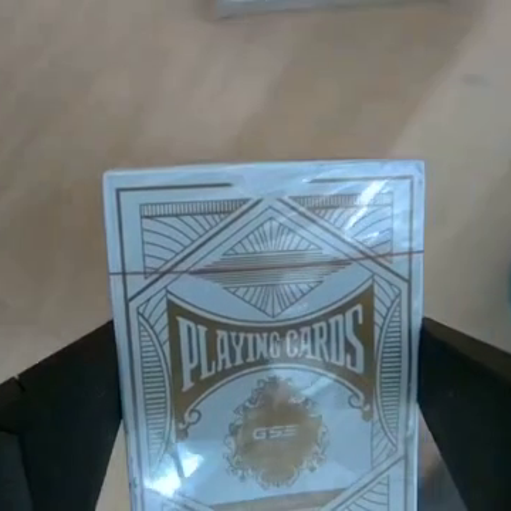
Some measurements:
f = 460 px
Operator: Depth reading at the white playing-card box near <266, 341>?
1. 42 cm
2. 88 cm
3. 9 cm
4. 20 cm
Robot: 3
